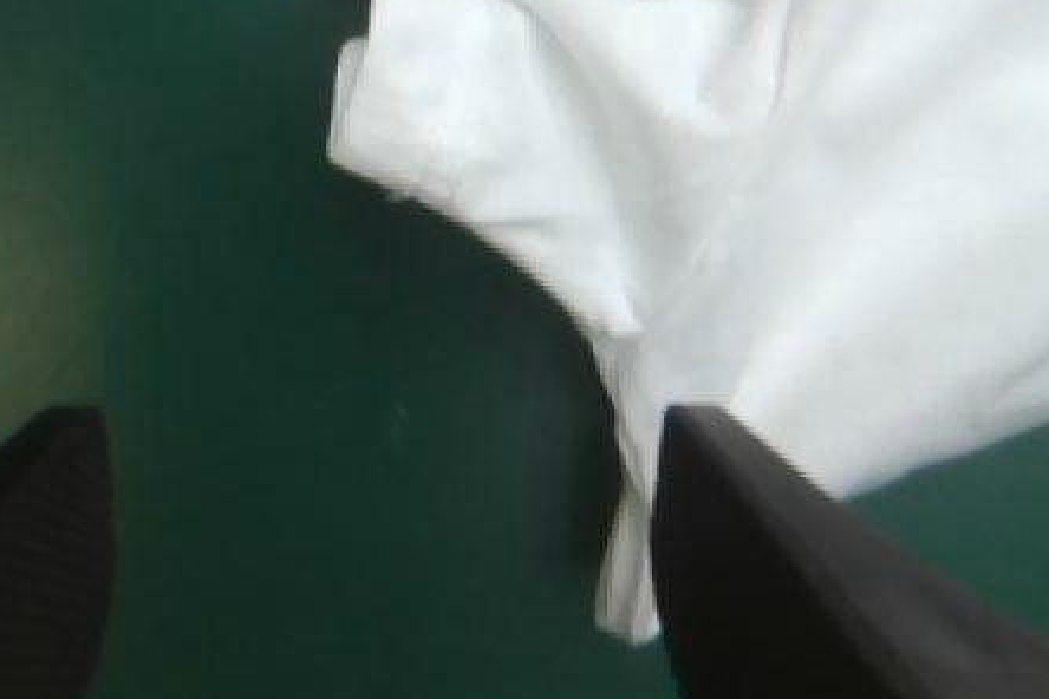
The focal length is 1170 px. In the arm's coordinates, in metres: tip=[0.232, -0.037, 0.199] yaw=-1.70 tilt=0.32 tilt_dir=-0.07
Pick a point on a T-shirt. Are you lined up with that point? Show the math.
T-shirt: pixel (771, 24)
Where the gripper would land: (398, 309)
Gap right in the picture ≈ 0.074 m
Gap up in the picture ≈ 0.056 m
Picture right, in the arm's axes = (cos(yaw), sin(yaw)) = (cos(-1.70), sin(-1.70)) = (-0.129, -0.992)
Picture up, in the arm's axes = (-sin(yaw), cos(yaw)) = (0.992, -0.129)
Move = gap right · picture right + gap up · picture up = 0.074 · (-0.129, -0.992) + 0.056 · (0.992, -0.129) = (0.046, -0.081) m
Target = tip + move = (0.232, -0.037) + (0.046, -0.081) = (0.278, -0.118) m
Distance to move = √(0.046² + (-0.081)²) = 0.093 m
Lined up (within 0.02 m)? 0.093 ≥ 0.02, so no
